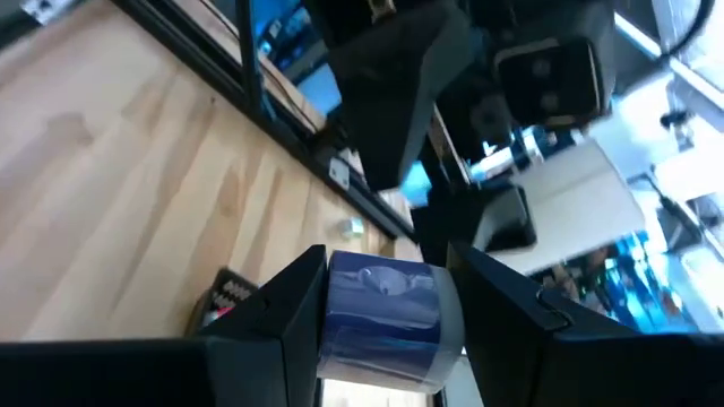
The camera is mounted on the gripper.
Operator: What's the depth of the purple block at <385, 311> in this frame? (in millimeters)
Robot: 87 mm
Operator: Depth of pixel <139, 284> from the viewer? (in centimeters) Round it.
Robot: 34 cm
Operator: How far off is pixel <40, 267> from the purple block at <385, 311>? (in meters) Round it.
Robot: 0.32 m
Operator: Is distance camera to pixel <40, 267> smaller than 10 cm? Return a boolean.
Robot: false
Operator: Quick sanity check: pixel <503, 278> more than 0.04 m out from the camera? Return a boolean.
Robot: true
